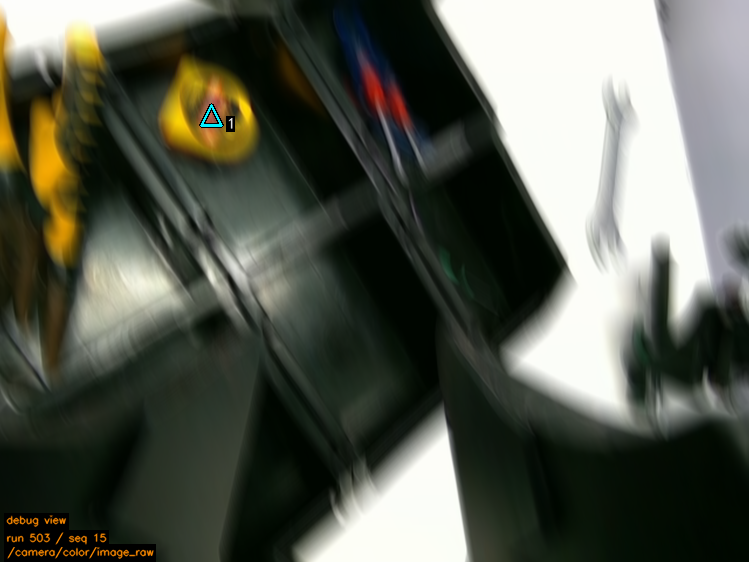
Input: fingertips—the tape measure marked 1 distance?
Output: About 23.6 cm
